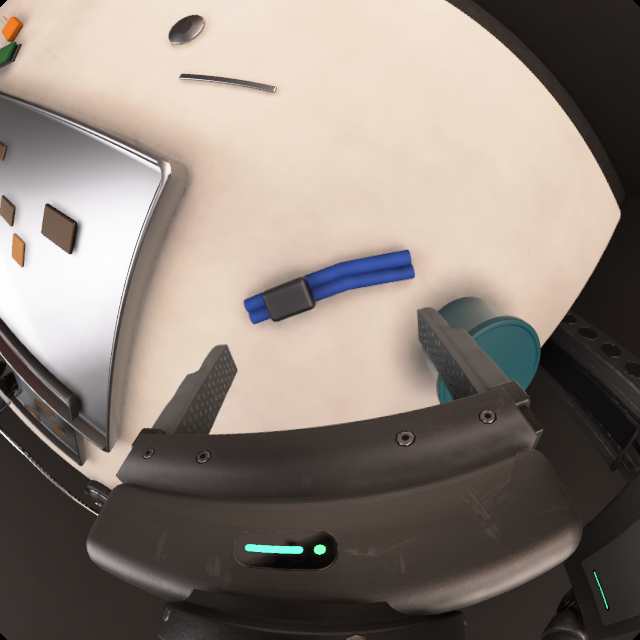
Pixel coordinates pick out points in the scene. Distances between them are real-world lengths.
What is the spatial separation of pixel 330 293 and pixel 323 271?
0.92 inches

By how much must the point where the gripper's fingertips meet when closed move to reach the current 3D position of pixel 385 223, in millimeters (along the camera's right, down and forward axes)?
(66, -111, 105)

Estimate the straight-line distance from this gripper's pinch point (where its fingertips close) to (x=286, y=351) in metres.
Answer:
0.176

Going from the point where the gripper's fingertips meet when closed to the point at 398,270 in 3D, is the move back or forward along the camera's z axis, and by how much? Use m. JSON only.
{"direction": "forward", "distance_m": 0.111}

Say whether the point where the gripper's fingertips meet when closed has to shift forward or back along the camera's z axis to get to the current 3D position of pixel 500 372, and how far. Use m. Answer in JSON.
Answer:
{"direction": "back", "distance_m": 0.072}

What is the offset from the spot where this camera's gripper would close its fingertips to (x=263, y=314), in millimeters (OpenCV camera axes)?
(-61, -19, 131)

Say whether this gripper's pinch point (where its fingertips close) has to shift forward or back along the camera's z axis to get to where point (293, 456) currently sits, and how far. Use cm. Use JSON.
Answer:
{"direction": "back", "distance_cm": 9.6}

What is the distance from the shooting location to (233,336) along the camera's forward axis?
0.315 m

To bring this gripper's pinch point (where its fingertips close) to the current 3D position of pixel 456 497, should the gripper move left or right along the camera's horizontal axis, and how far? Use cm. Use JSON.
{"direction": "right", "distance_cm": 2.4}

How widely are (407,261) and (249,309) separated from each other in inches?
6.75

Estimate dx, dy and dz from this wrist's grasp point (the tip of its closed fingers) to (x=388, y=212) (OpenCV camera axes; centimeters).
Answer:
(6.8, -12.2, 10.1)

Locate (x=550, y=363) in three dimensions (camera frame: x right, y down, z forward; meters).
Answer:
(0.661, 0.125, 0.569)

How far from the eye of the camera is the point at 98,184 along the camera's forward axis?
0.222 meters

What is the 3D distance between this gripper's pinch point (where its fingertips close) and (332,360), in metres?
0.178

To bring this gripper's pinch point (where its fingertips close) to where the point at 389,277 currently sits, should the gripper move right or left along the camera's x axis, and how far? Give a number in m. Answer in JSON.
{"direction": "right", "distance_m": 0.069}

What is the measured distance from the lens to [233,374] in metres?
0.152

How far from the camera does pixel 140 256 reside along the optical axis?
0.231m

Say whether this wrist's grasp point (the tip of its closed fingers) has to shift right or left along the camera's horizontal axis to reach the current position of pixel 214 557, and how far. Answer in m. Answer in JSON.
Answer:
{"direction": "left", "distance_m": 0.021}

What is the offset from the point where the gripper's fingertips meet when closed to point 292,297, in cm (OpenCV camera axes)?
(-2.8, -3.5, 11.0)

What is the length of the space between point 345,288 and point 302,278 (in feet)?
0.147
